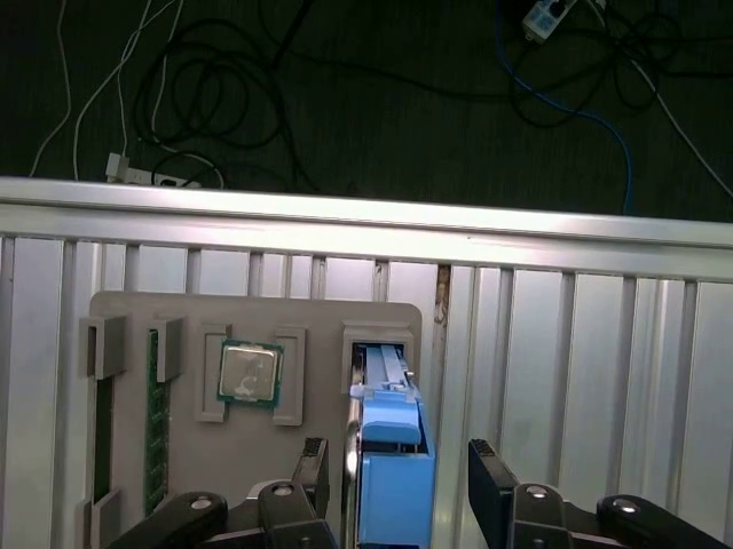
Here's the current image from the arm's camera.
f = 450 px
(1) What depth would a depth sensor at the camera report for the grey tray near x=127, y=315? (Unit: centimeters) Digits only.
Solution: 28.1
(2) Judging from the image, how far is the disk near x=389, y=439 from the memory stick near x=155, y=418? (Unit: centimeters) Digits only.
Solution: 19.1
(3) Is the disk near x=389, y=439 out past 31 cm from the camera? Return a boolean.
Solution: False
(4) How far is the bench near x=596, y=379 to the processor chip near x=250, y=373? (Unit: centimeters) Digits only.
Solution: 22.0
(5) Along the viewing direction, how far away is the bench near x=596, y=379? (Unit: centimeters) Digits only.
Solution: 29.3
